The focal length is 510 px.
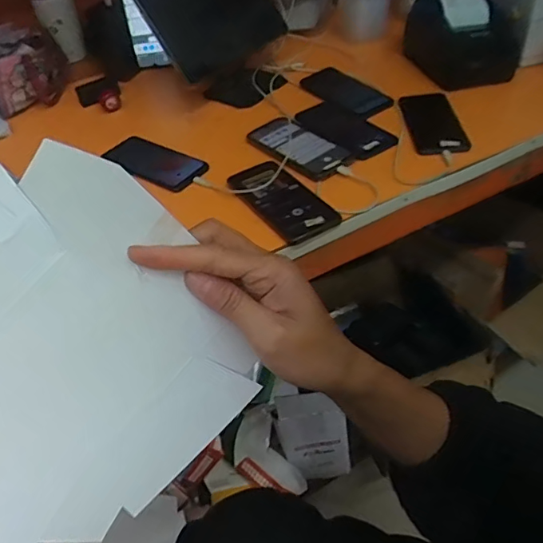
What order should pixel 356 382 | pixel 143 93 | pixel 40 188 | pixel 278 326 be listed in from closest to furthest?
pixel 40 188
pixel 278 326
pixel 356 382
pixel 143 93

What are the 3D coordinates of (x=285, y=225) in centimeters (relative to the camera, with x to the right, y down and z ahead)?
(1.7, -5.6, 62.5)

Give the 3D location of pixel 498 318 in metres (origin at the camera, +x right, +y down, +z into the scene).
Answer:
(0.508, 0.104, 1.142)

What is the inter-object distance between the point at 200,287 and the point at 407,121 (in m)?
0.599

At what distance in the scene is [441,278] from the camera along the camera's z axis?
1090mm

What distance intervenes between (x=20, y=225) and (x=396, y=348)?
92.4 centimetres

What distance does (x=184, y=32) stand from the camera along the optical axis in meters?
0.875

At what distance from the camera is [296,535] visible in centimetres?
48.2

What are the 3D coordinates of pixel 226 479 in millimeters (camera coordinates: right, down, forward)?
(-88, 408, 1001)

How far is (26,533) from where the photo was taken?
27.9 cm

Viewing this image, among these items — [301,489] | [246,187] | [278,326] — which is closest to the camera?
[278,326]

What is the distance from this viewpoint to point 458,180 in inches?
28.36

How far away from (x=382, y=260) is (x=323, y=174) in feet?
1.549

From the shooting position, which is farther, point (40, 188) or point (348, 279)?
point (348, 279)

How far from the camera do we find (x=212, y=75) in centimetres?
93.2

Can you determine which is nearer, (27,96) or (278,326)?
(278,326)

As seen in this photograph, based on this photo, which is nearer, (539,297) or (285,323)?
(285,323)

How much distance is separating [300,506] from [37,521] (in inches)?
10.98

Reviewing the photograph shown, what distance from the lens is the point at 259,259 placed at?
277 millimetres

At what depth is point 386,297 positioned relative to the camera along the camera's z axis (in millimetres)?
1165

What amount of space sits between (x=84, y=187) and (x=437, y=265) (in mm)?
940

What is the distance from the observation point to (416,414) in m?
0.346

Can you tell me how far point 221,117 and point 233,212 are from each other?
0.919ft
